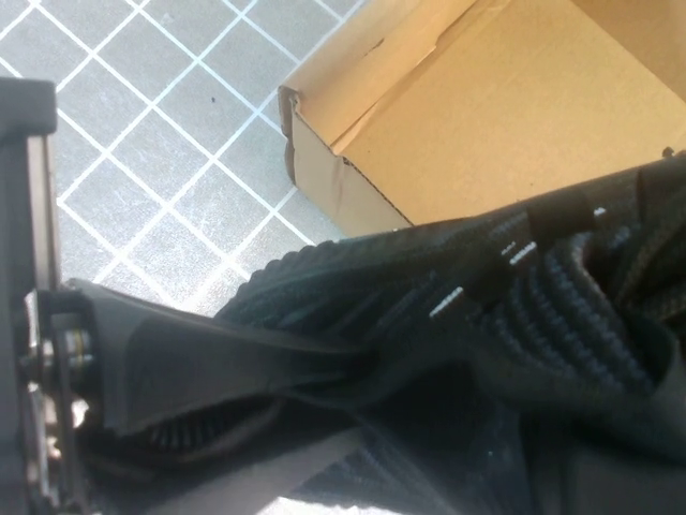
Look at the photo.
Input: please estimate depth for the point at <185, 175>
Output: 386mm
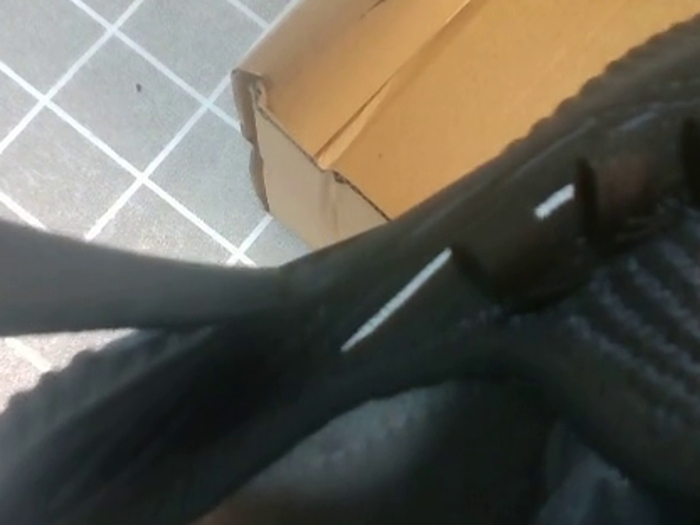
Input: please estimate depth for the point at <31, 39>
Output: 410mm
